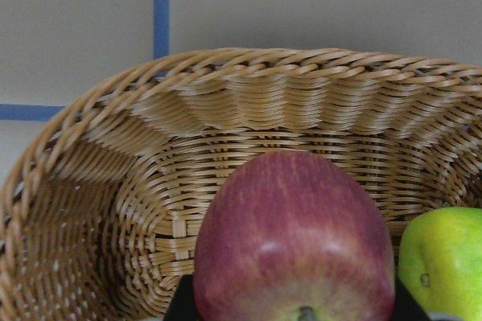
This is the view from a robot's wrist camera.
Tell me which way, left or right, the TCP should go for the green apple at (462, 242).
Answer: Right.
